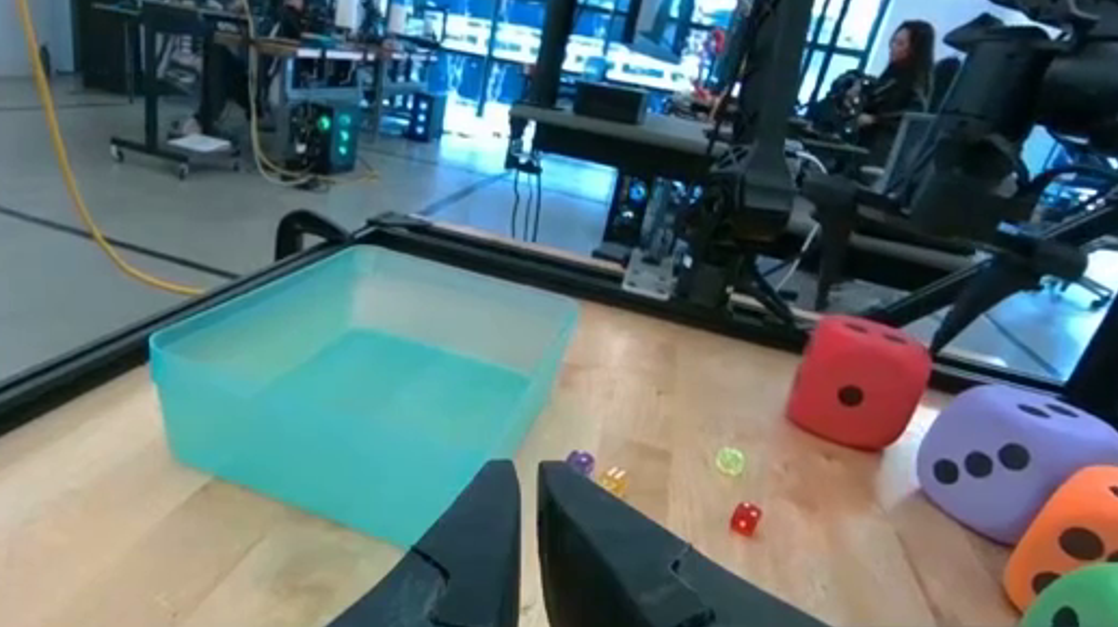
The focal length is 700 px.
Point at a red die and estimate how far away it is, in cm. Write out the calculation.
Position in the image: (868, 366)
Opposite edges: (837, 443), (881, 325)
Span in pixels = sqrt((881 - 837)^2 + (443 - 325)^2) = 126 px
Real span: about 9.3 cm
Distance from the camera = focal length * real span / span in pixels = 700 * 9.3 / 126 = 51.7 cm
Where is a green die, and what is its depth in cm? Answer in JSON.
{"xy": [1093, 599], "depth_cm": 28.1}
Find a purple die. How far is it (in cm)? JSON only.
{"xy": [1010, 439], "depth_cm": 42.1}
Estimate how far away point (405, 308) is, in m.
0.567
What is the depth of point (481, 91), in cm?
480.6
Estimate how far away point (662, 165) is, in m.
1.122
